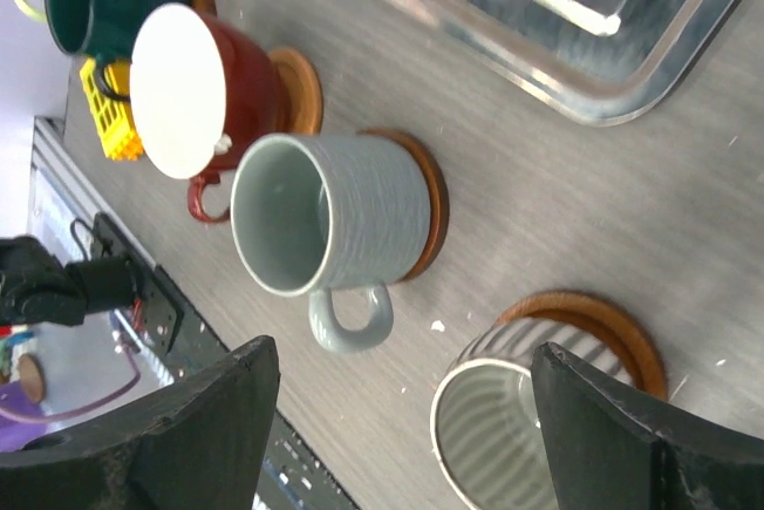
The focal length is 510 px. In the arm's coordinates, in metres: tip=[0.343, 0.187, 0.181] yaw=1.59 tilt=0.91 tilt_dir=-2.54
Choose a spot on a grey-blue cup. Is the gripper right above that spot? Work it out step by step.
Grey-blue cup: at (328, 190)
Going straight down, the gripper lands at: (581, 280)
Gap right in the image ~ -0.104 m
Gap up in the image ~ 0.050 m
Image right, in the arm's axes = (cos(yaw), sin(yaw)) = (cos(1.59), sin(1.59)) = (-0.019, 1.000)
Image up, in the arm's axes = (-sin(yaw), cos(yaw)) = (-1.000, -0.019)
Move = gap right * image right + gap up * image up = -0.104 * (-0.019, 1.000) + 0.050 * (-1.000, -0.019) = (-0.048, -0.105) m
Target = tip + move = (0.343, 0.187) + (-0.048, -0.105) = (0.295, 0.082) m
Length of the move = sqrt((-0.048)**2 + (-0.105)**2) = 0.115 m
Lined up (within 0.02 m)? 0.115 >= 0.02, so no
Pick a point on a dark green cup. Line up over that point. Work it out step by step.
Dark green cup: at (94, 26)
Going straight down, the gripper lands at: (581, 280)
Gap right in the image ~ -0.358 m
Gap up in the image ~ 0.182 m
Image right, in the arm's axes = (cos(yaw), sin(yaw)) = (cos(1.59), sin(1.59)) = (-0.019, 1.000)
Image up, in the arm's axes = (-sin(yaw), cos(yaw)) = (-1.000, -0.019)
Move = gap right * image right + gap up * image up = -0.358 * (-0.019, 1.000) + 0.182 * (-1.000, -0.019) = (-0.175, -0.361) m
Target = tip + move = (0.343, 0.187) + (-0.175, -0.361) = (0.168, -0.174) m
Length of the move = sqrt((-0.175)**2 + (-0.361)**2) = 0.401 m
Lined up to begin with (within 0.02 m)? 0.401 >= 0.02, so no
